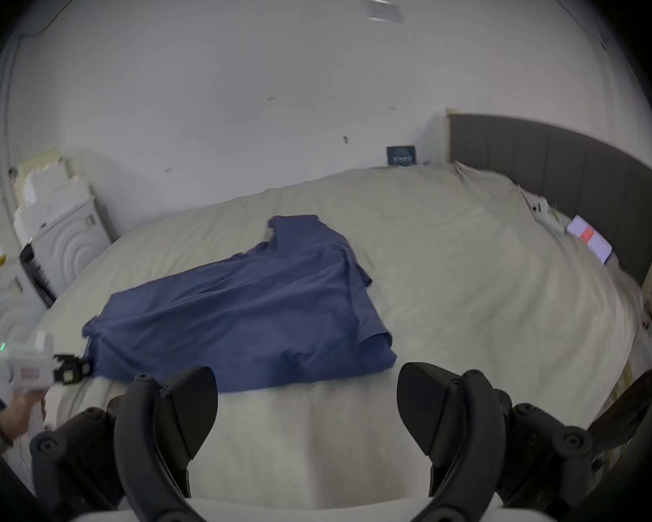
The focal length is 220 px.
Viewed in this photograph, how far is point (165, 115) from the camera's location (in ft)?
2.546

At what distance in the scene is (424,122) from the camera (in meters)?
0.994

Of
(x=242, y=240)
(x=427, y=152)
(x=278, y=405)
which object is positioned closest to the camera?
(x=278, y=405)

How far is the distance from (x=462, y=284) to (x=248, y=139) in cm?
110.2

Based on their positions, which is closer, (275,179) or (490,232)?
(490,232)

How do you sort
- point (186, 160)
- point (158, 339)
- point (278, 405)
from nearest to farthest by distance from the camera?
point (278, 405)
point (158, 339)
point (186, 160)

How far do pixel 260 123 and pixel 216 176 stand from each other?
14.63 inches

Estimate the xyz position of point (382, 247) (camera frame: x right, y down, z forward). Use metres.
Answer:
(0.113, -0.026, 0.420)

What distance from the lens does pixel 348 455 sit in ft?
0.485

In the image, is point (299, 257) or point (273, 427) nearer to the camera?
point (273, 427)

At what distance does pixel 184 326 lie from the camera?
0.297 metres

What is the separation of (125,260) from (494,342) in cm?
105.2

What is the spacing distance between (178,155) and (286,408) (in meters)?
1.285

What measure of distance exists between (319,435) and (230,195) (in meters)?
1.185

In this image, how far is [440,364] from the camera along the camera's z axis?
8.33 inches

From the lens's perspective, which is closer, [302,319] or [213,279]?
[302,319]

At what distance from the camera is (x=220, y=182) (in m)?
1.040

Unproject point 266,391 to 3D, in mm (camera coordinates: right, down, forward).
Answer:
(-67, 150, 213)

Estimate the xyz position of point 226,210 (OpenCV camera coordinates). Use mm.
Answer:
(-419, -218, 835)

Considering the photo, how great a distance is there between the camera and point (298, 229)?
1.590ft

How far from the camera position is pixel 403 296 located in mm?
311

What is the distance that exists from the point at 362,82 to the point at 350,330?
1179 millimetres

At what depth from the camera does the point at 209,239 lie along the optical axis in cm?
58.5
